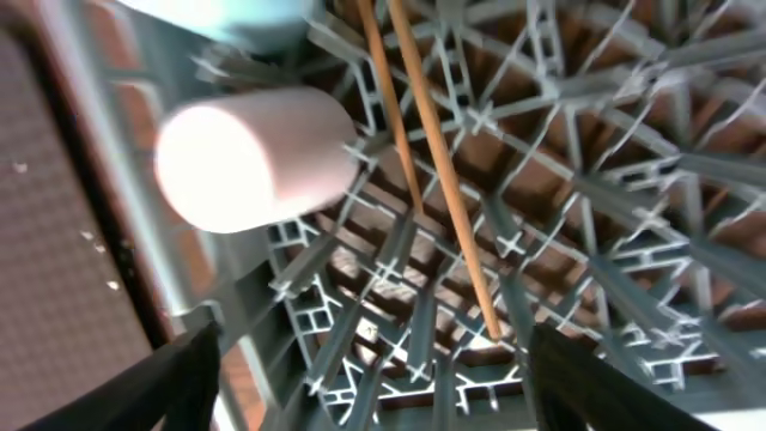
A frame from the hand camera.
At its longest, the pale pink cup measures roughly 9.0cm.
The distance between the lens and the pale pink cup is 16.0cm.
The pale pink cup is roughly 5.9cm across.
